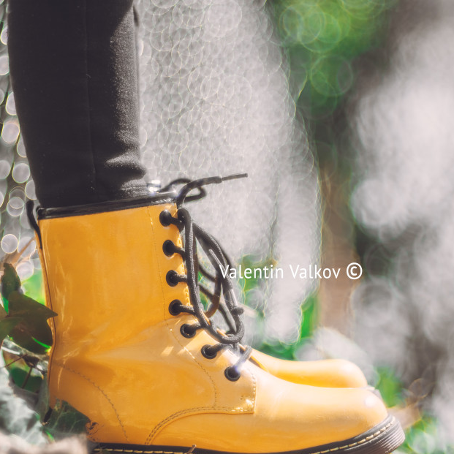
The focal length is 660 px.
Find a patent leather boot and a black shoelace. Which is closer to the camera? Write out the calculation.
Patent leather boot: at (183, 354), depth ~ 55.3 cm
Black shoelace: at (216, 277), depth ~ 63.3 cm
Compare the depths: 55.3 < 63.3
Answer: patent leather boot
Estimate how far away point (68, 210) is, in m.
0.535
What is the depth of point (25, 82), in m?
0.521
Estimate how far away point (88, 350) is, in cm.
54.4
